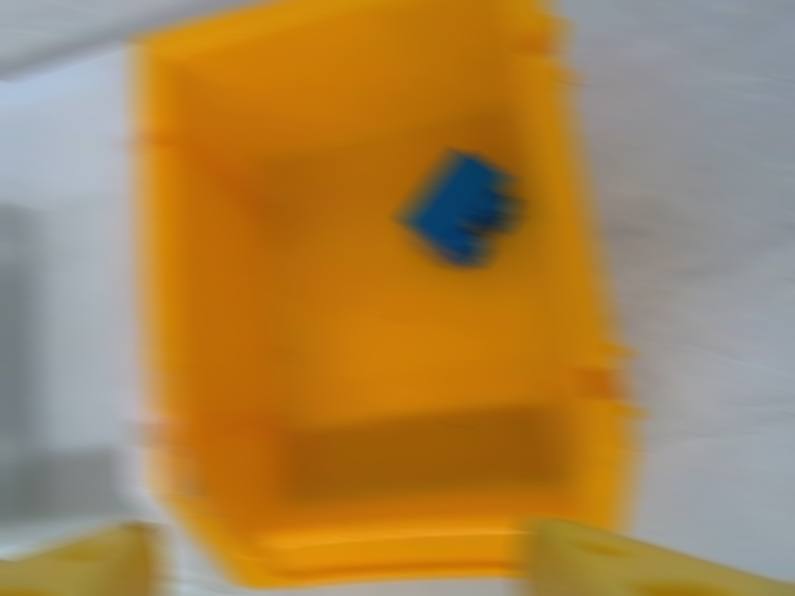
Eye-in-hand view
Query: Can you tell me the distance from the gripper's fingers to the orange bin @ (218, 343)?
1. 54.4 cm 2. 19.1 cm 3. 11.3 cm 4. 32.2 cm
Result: 3. 11.3 cm
